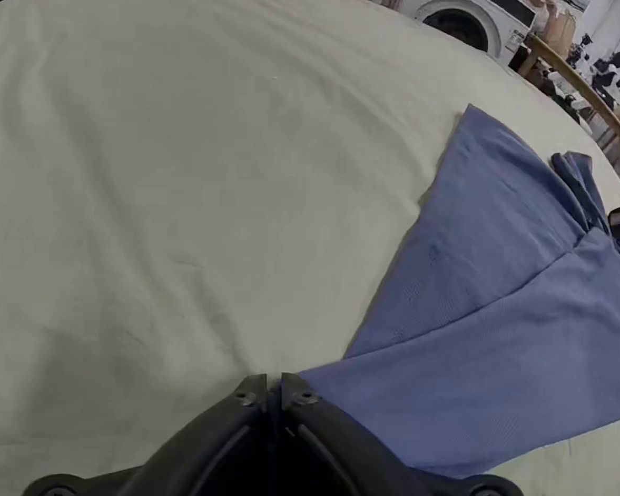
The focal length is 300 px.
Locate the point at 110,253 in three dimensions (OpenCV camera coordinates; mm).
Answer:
(-92, 3, 118)

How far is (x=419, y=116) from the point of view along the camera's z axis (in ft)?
0.862

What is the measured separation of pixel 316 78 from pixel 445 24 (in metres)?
1.290

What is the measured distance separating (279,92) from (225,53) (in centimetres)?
7.7

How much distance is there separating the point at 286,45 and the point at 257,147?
18.1 centimetres

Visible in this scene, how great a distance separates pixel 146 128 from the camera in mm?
157

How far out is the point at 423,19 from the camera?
1001 mm

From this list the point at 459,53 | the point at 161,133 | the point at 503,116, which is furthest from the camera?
the point at 459,53

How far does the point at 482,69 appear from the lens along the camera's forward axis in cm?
54.5

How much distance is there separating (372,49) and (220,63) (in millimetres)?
228

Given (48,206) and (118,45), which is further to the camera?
(118,45)

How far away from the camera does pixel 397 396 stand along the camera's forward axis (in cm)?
13.4

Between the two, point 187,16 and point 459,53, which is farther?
point 459,53

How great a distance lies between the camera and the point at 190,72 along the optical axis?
7.87 inches

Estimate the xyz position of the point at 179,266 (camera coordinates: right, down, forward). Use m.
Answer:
(-0.059, 0.008, 0.127)

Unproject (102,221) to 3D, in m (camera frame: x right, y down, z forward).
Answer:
(-0.101, -0.013, 0.123)

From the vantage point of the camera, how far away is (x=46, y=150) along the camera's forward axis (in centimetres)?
12.9

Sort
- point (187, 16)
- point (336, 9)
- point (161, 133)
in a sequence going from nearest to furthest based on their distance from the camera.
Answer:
point (161, 133) → point (187, 16) → point (336, 9)

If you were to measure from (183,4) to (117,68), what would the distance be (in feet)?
0.681

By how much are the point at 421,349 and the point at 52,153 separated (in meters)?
0.240

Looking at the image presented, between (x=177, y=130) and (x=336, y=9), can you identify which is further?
(x=336, y=9)

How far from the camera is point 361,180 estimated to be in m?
0.188

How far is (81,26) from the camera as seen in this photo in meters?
0.212
